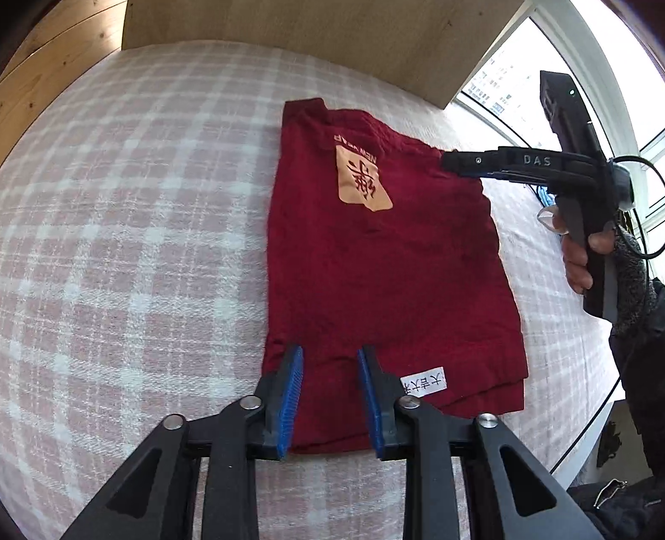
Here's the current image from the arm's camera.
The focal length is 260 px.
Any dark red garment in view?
Yep.

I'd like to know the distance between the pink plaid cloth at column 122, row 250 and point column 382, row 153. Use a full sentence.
A straight line from the pink plaid cloth at column 122, row 250 to point column 382, row 153 would be 7.5 inches long.

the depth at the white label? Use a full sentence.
The white label sits 5.2 inches from the camera.

